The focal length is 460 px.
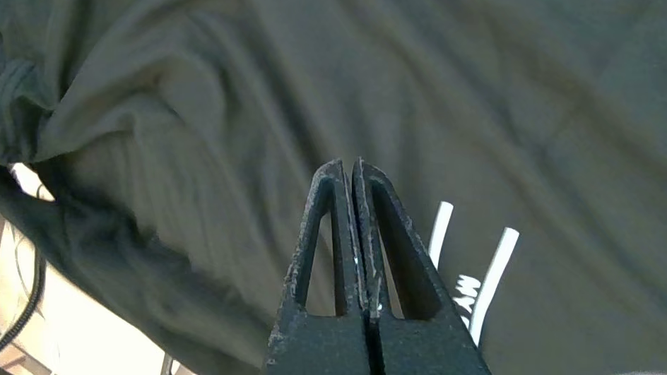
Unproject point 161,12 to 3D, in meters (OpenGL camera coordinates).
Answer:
(-0.082, 0.083, -0.211)

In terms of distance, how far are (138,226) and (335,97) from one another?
5.72 inches

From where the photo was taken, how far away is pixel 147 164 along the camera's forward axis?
232mm

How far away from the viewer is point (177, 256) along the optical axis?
0.804 feet

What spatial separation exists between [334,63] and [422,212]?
68 millimetres

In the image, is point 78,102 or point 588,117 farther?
point 78,102

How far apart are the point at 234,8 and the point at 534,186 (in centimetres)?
14.3

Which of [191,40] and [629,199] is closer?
[629,199]

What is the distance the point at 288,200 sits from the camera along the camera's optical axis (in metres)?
0.202

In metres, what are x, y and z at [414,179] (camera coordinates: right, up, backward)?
(0.030, 0.003, -0.173)

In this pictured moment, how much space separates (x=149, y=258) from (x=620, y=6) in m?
0.239

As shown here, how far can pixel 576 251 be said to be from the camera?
0.155 m

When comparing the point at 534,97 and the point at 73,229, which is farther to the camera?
the point at 73,229

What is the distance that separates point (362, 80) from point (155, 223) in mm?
142

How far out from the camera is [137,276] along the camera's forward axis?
0.809 feet

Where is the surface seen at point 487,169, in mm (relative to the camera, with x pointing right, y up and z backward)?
(53, 6, -162)

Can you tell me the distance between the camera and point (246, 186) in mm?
209

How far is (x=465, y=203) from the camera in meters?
0.167

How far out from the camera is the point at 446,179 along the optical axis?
16.8 cm

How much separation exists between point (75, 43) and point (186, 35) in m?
0.079

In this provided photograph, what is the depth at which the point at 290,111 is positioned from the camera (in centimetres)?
19.3
